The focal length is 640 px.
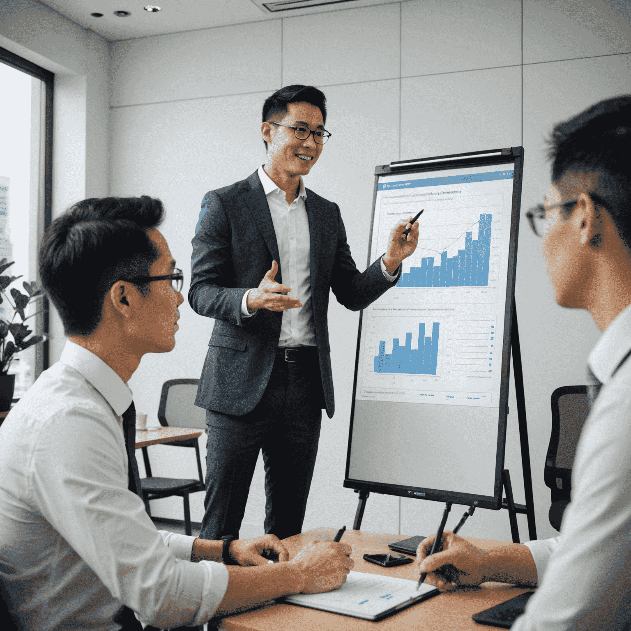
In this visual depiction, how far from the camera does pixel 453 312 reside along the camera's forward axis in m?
2.28

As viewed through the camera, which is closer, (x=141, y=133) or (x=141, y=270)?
(x=141, y=270)

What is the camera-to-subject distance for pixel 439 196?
243cm

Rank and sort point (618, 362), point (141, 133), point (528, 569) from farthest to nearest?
point (141, 133)
point (528, 569)
point (618, 362)

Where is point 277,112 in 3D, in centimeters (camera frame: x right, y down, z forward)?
(-14, -74, 235)

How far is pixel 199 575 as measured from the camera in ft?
3.38

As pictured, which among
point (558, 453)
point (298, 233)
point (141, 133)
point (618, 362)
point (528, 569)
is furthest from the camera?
point (141, 133)

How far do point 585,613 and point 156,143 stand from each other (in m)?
4.35

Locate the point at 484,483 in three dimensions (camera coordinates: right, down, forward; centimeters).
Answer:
(55, 55, 207)

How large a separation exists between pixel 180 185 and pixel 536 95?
237 cm

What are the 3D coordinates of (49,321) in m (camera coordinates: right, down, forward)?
(-1.89, 0.04, 4.55)

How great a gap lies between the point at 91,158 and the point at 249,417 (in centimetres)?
308

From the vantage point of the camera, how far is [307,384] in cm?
217

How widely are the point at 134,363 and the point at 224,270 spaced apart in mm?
995

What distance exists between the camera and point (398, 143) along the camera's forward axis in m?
3.95

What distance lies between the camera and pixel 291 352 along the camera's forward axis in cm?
215

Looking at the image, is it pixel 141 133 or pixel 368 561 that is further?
pixel 141 133

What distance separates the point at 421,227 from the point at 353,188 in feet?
5.39

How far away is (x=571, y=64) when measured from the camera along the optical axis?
360 cm

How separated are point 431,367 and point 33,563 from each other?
59.4 inches

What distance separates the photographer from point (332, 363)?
4074 mm

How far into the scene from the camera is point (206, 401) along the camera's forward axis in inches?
84.5
